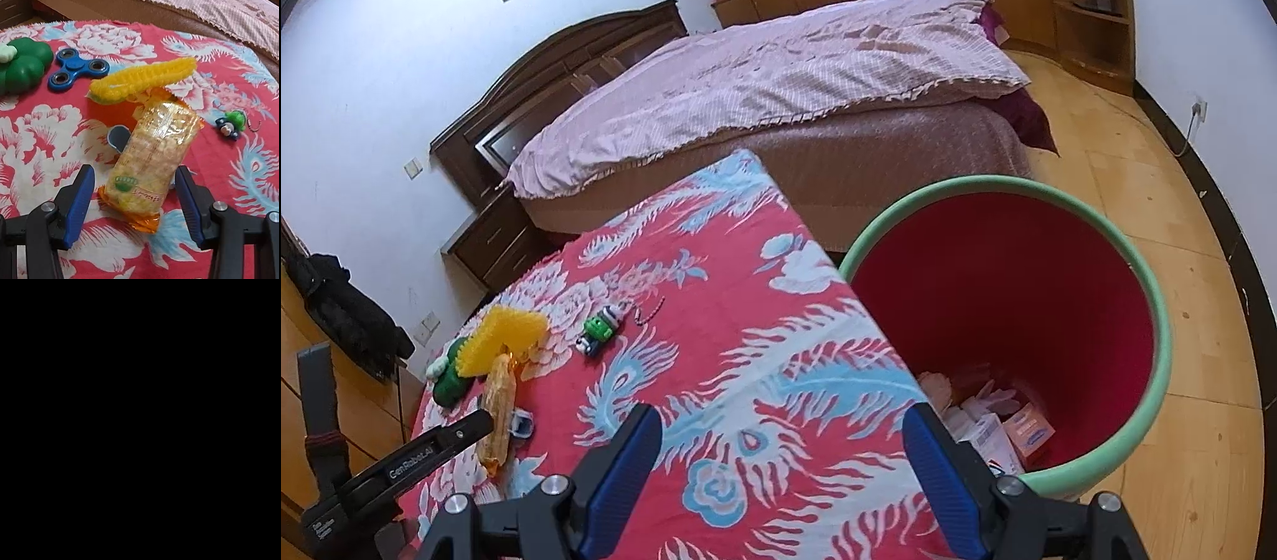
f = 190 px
Do you think the snack packet at pixel [155, 151] or the blue fidget spinner at pixel [77, 68] is closer to the camera?
=> the snack packet
Can you measure the red floral tablecloth at pixel [13, 163] to the blue fidget spinner at pixel [77, 68]?
=> 0.12 metres
Is the distance from the camera to the yellow bristly toy at pixel [143, 78] smaller than the distance from the camera to the spot at [259, 176]?
=> yep
what is distance of the green plastic toy at pixel [13, 68] to the camera
=> 0.16 metres
More than 0.3 metres between the camera and the red floral tablecloth at pixel [13, 163]?
=> nope
Give the range difference of the spot at [201, 53] relative to the spot at [155, 82].
=> 0.14 metres
how far the green plastic toy at pixel [13, 68] from the snack packet at pixel [155, 151]
=> 0.16 metres
